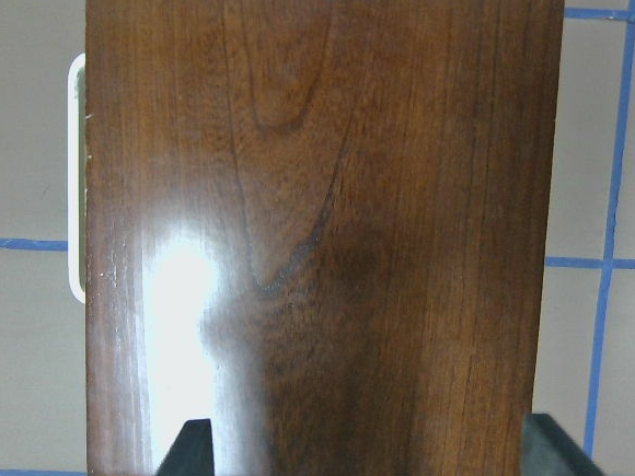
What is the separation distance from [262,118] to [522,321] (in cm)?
18.6

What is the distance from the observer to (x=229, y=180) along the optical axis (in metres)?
0.28

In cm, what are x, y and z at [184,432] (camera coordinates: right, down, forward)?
(-3.6, 5.2, 13.6)

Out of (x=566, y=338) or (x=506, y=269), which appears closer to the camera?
(x=506, y=269)

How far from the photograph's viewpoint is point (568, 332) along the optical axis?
20.08 inches

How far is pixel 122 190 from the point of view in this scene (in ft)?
0.92

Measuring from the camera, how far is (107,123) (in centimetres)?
27.9

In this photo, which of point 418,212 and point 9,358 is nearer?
point 418,212

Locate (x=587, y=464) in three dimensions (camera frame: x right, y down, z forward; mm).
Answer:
(62, 52, 114)

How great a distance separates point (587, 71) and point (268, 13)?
1.186 feet

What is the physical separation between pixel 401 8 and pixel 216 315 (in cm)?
19.7

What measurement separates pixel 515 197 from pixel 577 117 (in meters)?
0.27

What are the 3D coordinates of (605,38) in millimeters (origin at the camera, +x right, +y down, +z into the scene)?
(279, -193, 488)

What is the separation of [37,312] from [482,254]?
0.43m

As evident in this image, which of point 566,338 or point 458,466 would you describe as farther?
point 566,338

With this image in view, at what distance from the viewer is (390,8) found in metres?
0.28

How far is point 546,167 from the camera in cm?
28.2

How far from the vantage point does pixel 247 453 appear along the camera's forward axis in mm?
294

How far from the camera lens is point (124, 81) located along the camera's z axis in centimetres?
27.7

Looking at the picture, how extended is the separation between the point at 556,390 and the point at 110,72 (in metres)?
0.49

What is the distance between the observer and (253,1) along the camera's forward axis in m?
0.28
